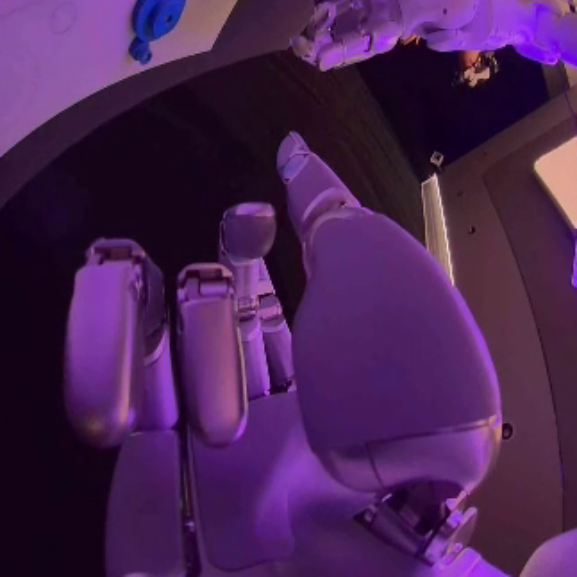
Prompt: Depth reading at the point at (193, 24)? A rough figure will do.
Response: 0.2 metres

Prompt: What's the depth of the point at (470, 100) in this frame? A rough figure will do.
Response: 1.8 metres

Prompt: The point at (479, 233) vs the point at (442, 150): is the first one farther from the camera? Write 1 for yes and 0 for no.
Response: 0

Prompt: Measure the straight-line distance from the point at (322, 81) to the point at (470, 100). A rough figure will do.
Response: 1.8 metres

Prompt: Where along the depth axis is the point at (511, 299), counting from the camera? A rough figure will do.
Response: 1.2 metres

Prompt: Distance of the point at (322, 81) from the lens? A rough figure will do.
Response: 1.4 metres

Prompt: What is the distance between the camera and the point at (476, 147)? A rough figure will do.
Response: 2.0 metres

